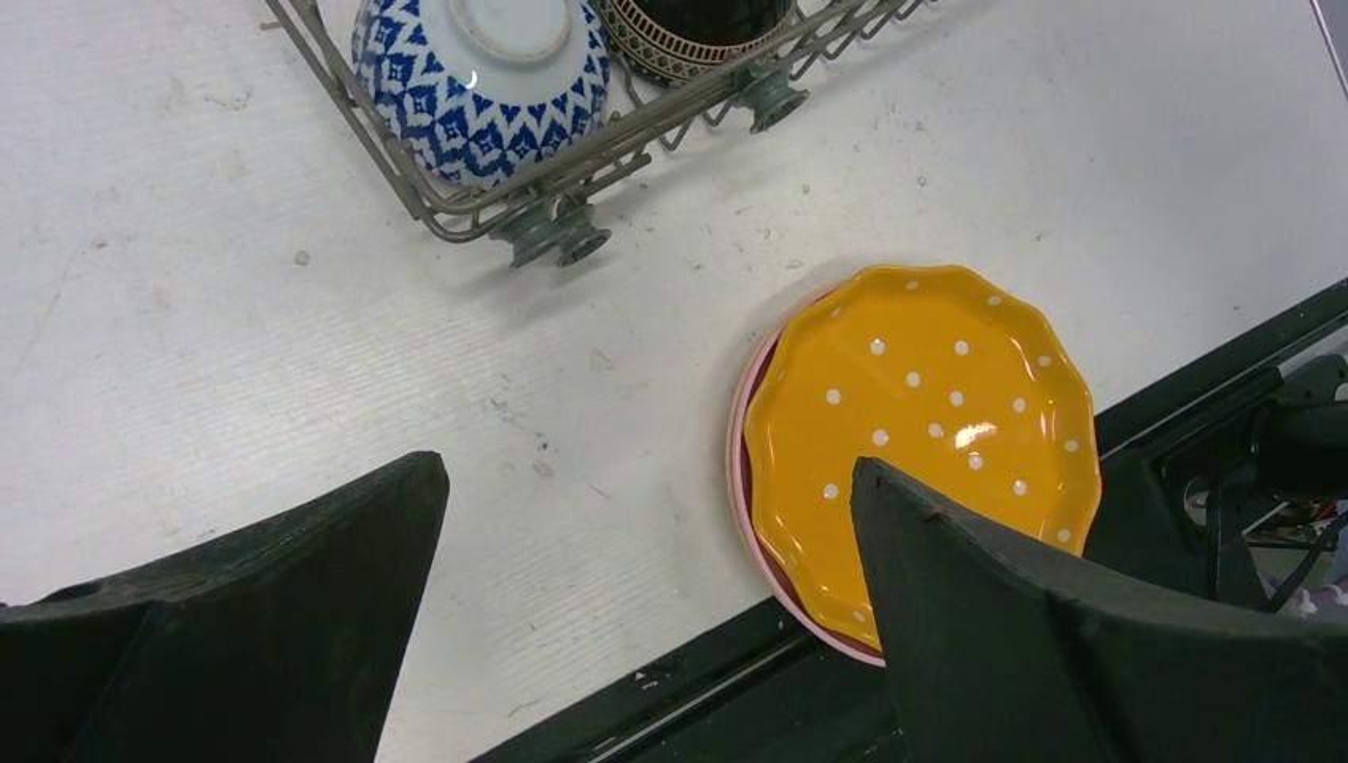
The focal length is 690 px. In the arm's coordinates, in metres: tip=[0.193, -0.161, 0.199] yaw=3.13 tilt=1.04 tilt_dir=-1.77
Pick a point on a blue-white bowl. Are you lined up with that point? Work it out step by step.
Blue-white bowl: pixel (479, 70)
Where the gripper would land if it went straight down: (540, 471)
Gap right in the image ≈ -0.039 m
Gap up in the image ≈ 0.160 m
Image right, in the arm's axes = (cos(yaw), sin(yaw)) = (cos(3.13), sin(3.13)) = (-1.000, 0.012)
Image up, in the arm's axes = (-sin(yaw), cos(yaw)) = (-0.012, -1.000)
Move = gap right × image right + gap up × image up = -0.039 × (-1.000, 0.012) + 0.160 × (-0.012, -1.000) = (0.037, -0.160) m
Goal = tip + move = (0.193, -0.161) + (0.037, -0.160) = (0.230, -0.321) m
Length of the move = √(0.037² + (-0.160)²) = 0.164 m
Lined up (within 0.02 m)? 0.164 ≥ 0.02, so no
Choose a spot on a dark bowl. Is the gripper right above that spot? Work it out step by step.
Dark bowl: pixel (676, 38)
Where the gripper would land if it went straight down: (540, 471)
Gap right in the image ≈ 0.052 m
Gap up in the image ≈ 0.206 m
Image right, in the arm's axes = (cos(yaw), sin(yaw)) = (cos(3.13), sin(3.13)) = (-1.000, 0.012)
Image up, in the arm's axes = (-sin(yaw), cos(yaw)) = (-0.012, -1.000)
Move = gap right × image right + gap up × image up = 0.052 × (-1.000, 0.012) + 0.206 × (-0.012, -1.000) = (-0.054, -0.205) m
Goal = tip + move = (0.193, -0.161) + (-0.054, -0.205) = (0.139, -0.366) m
Length of the move = √((-0.054)² + (-0.205)²) = 0.212 m
Lined up (within 0.02 m)? 0.212 ≥ 0.02, so no
